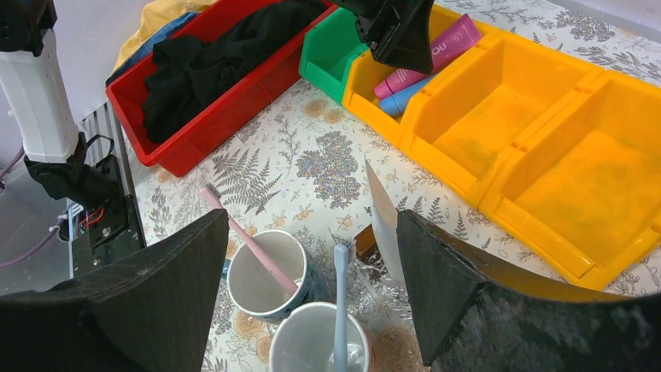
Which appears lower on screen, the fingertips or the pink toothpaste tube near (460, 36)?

The fingertips are lower in the picture.

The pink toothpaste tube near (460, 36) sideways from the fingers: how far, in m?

It comes to 0.184 m right.

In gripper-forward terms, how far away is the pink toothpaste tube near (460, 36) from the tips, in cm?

I'd say 34.4 cm.

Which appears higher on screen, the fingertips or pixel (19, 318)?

In the picture, the fingertips appear higher than pixel (19, 318).

